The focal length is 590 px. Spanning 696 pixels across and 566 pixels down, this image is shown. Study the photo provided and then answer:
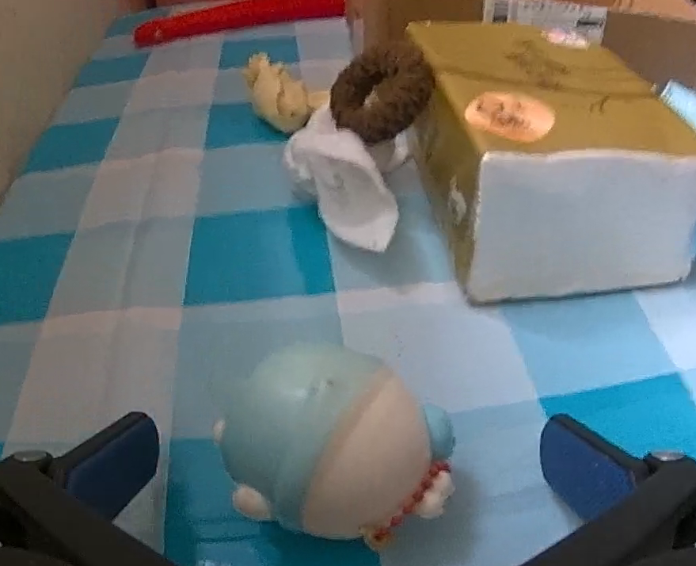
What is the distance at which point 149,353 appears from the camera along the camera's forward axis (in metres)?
0.192

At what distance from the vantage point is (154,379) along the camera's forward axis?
0.184m

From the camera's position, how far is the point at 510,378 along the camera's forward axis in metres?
0.182

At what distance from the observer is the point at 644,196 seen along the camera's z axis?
0.180 metres

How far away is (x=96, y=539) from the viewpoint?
0.069 metres

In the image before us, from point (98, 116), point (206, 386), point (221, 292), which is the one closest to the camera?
point (206, 386)

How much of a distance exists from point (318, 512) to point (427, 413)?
0.117 ft

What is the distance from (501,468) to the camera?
0.157 m

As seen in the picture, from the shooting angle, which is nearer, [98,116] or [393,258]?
[393,258]

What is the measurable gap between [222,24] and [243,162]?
21.9 cm

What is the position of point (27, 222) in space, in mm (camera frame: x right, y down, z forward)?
(-154, -29, 252)

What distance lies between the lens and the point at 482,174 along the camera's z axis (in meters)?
0.171

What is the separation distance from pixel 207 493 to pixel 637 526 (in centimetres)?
11.7

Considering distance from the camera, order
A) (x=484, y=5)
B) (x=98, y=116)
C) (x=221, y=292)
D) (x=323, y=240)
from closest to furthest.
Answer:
1. (x=221, y=292)
2. (x=323, y=240)
3. (x=484, y=5)
4. (x=98, y=116)

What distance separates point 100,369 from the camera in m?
0.187

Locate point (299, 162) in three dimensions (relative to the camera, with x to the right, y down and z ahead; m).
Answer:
(-0.019, -0.047, 0.225)

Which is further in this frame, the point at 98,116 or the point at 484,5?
the point at 98,116

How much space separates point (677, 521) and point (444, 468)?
65mm

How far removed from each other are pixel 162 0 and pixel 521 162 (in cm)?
60.3

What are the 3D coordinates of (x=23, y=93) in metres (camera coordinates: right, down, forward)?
(-0.192, -0.112, 0.299)

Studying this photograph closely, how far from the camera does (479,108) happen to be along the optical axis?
188 millimetres

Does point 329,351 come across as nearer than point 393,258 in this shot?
Yes

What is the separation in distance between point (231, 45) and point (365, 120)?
0.239 m
